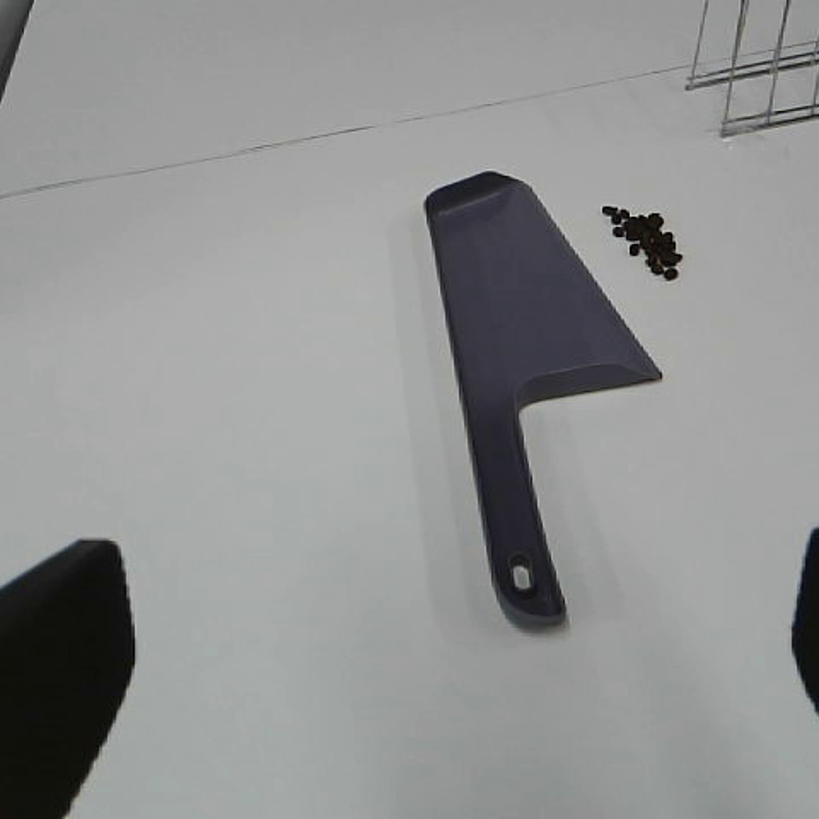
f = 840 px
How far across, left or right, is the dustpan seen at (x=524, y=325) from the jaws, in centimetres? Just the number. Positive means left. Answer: -4.6
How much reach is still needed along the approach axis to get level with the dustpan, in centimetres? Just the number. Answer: 40.2
